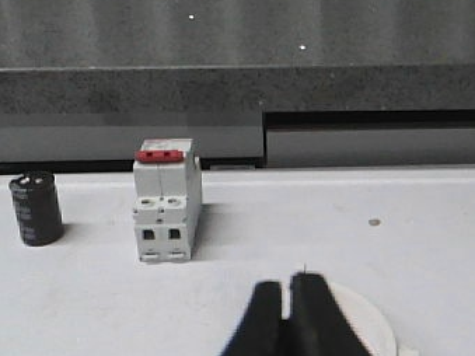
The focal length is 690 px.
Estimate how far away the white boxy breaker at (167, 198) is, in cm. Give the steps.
Physical span ≈ 8.3 cm
Edges: (167, 139), (167, 259)
Span in the image = 259 - 139 = 120 px
Distance = focal length * physical span / span in the image = 690 * 8.3 / 120 = 47.7 cm
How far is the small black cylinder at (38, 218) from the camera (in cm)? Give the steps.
Physical span ≈ 5.2 cm
Edges: (30, 173), (43, 245)
Span in the image = sqrt((43 - 30)^2 + (245 - 173)^2) = 73 px
Distance = focal length * physical span / span in the image = 690 * 5.2 / 73 = 49.2 cm
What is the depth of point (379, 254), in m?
0.47
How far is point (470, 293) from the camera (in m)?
0.43
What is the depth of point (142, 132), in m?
0.58
